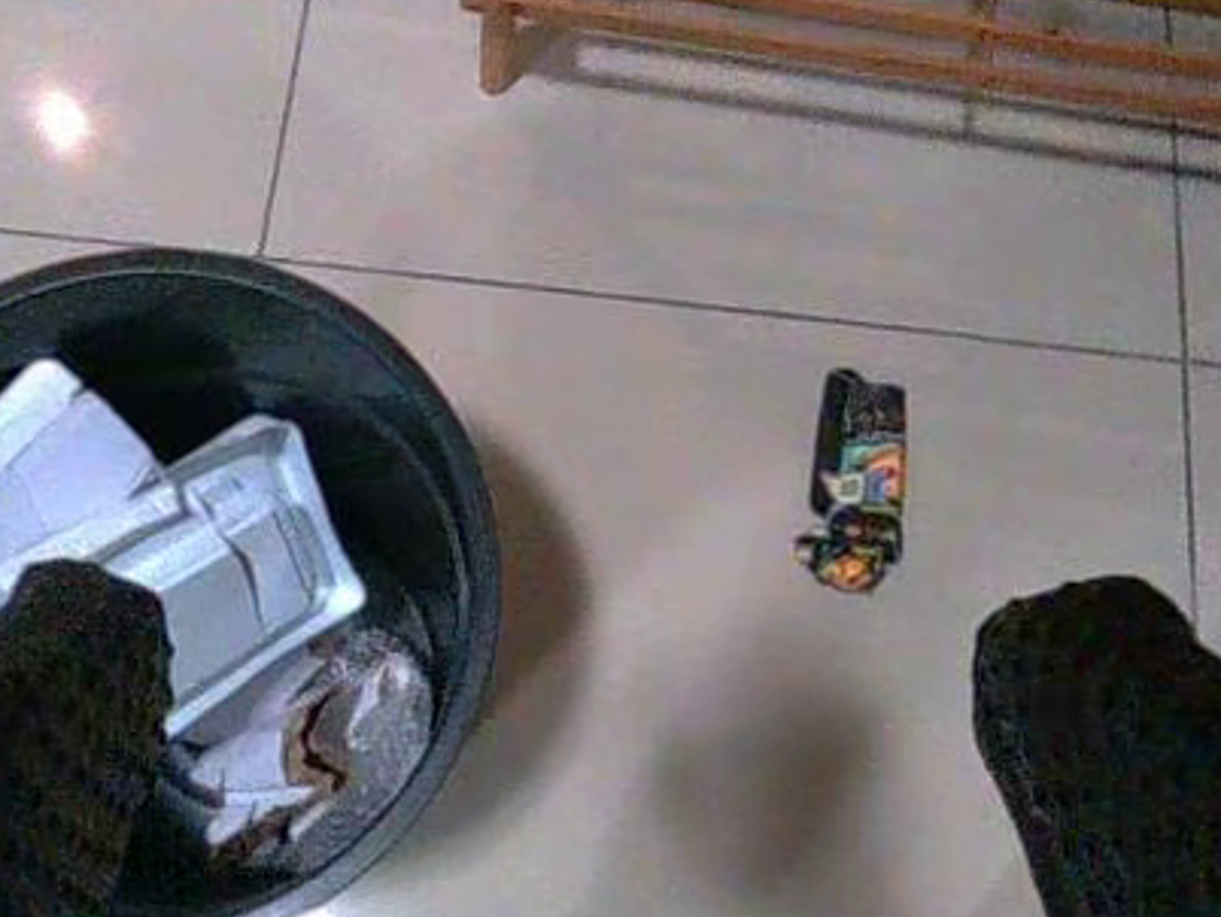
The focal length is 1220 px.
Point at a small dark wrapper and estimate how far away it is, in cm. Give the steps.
Position in the image: (855, 478)
Edge pixels: (841, 591), (877, 385)
Size in pixels = sqrt((877 - 841)^2 + (591 - 385)^2) = 209 px
Actual size ≈ 12.0 cm
Distance from the camera = focal length * actual size / size in pixels = 1220 * 12.0 / 209 = 70.0 cm
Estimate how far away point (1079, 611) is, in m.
0.093
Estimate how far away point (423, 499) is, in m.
0.510
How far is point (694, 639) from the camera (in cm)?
65.7
